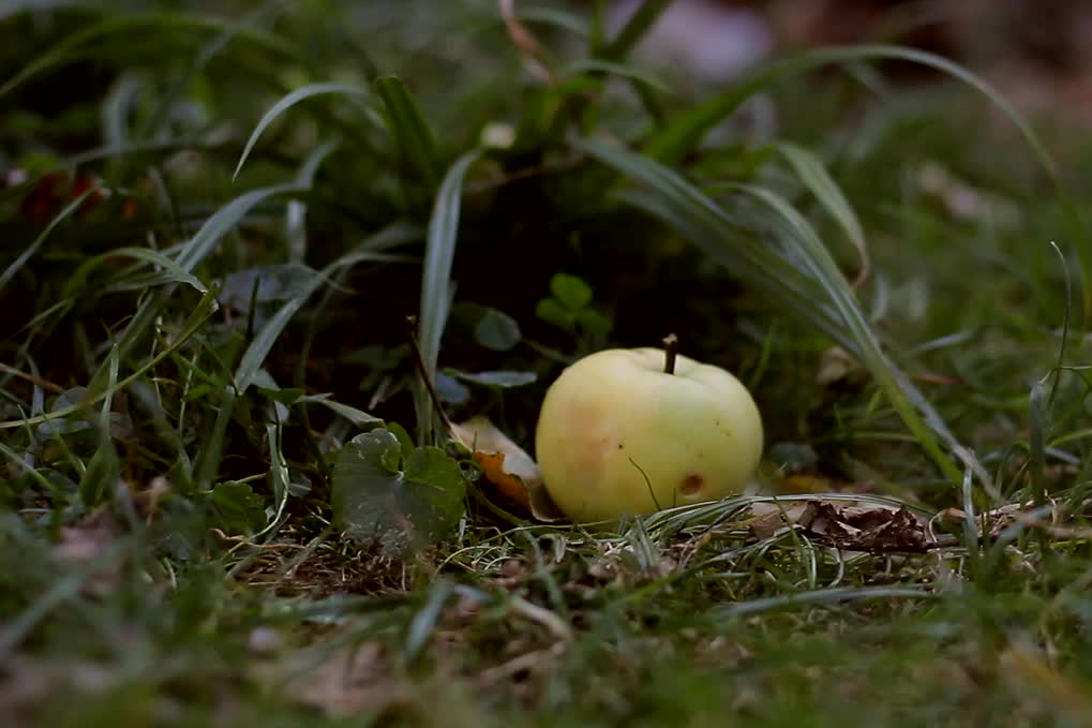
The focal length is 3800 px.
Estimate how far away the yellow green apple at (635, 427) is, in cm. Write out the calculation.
Opposite edges: (536, 427), (764, 427)
True size ≈ 6.0 cm
Size in the image = 764 - 536 = 228 px
Depth = focal length × true size / size in the image = 3800 × 6.0 / 228 = 100.0 cm
